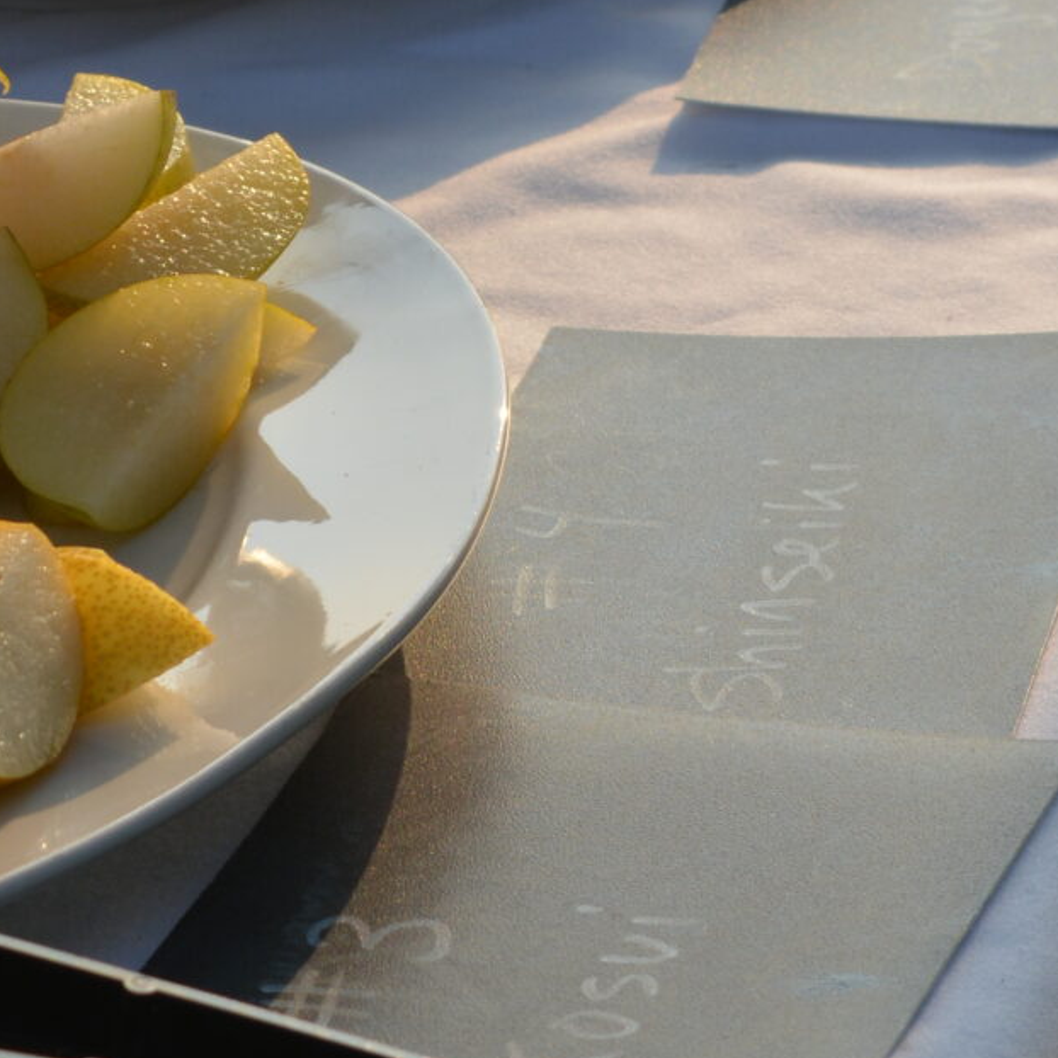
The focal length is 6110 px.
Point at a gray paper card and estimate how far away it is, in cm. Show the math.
Pixel: (620, 927)
Edge pixels: (189, 914), (946, 953)
Apparent size = sqrt((946 - 189)**2 + (953 - 914)**2) = 758 px
Physical size ~ 10.6 cm
Depth = focal length * physical size / apparent size = 6110 * 10.6 / 758 = 85.4 cm
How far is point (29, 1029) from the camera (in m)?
0.786
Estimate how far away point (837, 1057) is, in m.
0.822
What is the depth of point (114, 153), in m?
0.898
